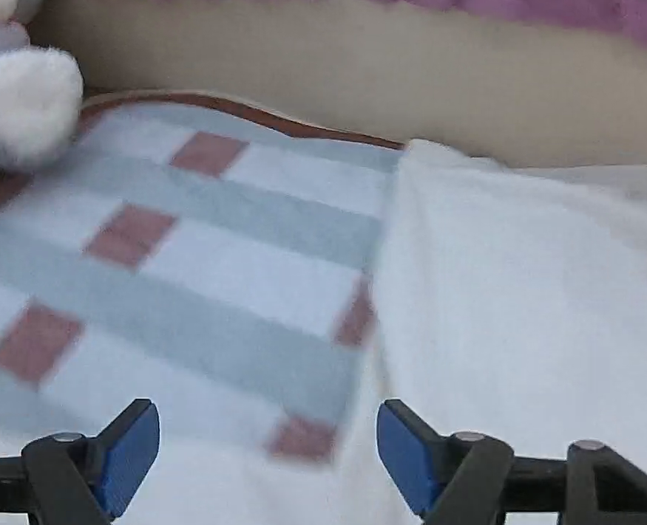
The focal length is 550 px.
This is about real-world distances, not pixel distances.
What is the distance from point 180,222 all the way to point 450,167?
25.7 centimetres

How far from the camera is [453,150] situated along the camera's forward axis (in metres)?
0.530

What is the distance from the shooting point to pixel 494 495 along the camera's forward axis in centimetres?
8.1

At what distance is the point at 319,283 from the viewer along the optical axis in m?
0.435

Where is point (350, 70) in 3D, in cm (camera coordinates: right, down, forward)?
(3.0, -18.9, 52.1)

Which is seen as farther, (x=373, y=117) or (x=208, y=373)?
(x=373, y=117)

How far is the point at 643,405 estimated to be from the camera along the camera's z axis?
33.4 cm

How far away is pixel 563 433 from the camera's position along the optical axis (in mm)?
327

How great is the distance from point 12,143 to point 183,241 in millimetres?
203

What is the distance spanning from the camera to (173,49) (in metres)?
0.584

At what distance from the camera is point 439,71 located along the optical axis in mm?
484

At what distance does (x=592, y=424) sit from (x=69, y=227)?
477mm

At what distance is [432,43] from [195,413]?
36.9 cm

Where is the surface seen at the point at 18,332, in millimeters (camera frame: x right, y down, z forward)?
(-249, 54, 401)

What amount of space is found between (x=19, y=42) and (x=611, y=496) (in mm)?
610

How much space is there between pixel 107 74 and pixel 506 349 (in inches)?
22.52

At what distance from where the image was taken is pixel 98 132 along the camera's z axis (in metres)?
0.607

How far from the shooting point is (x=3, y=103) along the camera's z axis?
0.452m

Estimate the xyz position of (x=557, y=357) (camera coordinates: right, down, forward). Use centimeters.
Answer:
(16.9, 6.5, 36.8)

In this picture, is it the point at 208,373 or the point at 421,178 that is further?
the point at 421,178

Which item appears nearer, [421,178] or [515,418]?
[515,418]
